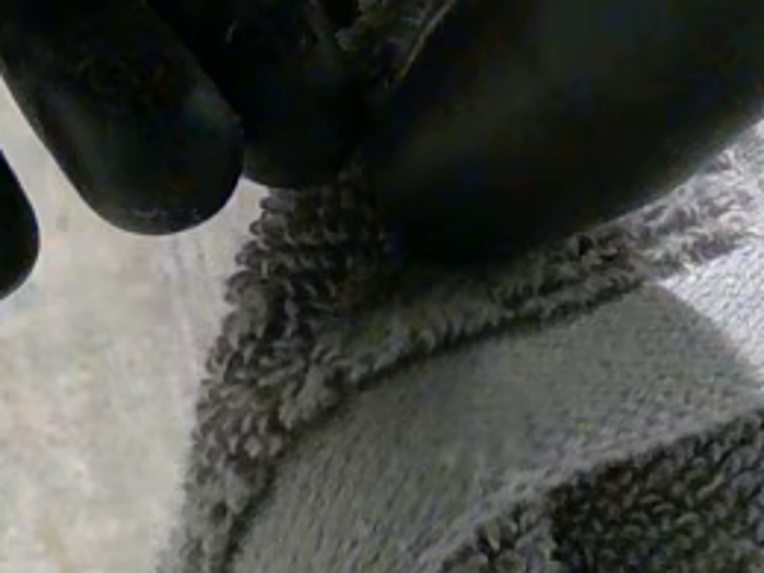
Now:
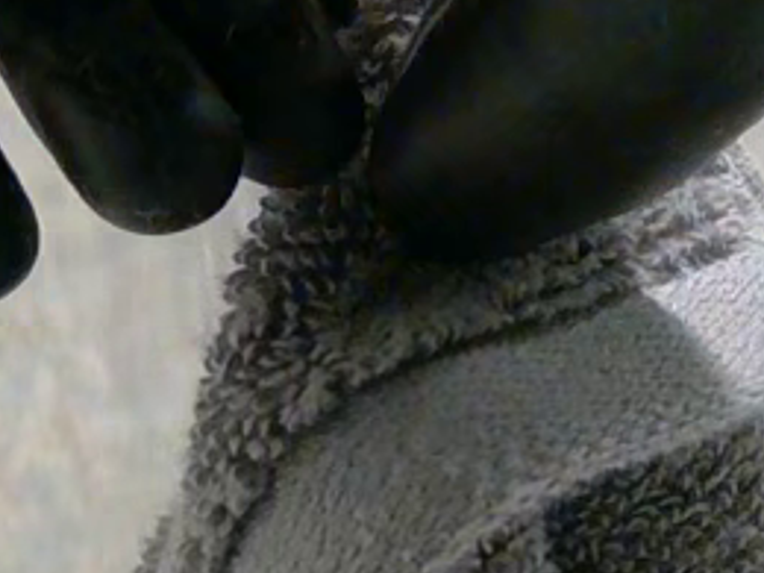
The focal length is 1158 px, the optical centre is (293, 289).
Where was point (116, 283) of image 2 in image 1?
[96, 382]
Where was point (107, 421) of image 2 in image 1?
[94, 526]
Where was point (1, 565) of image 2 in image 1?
out of view
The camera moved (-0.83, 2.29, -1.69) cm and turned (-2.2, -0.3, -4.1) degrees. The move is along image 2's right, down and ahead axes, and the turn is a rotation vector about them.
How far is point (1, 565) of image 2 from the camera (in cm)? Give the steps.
In image 1: out of view, so can't triangulate
Depth by eye ≈ 63.0 cm
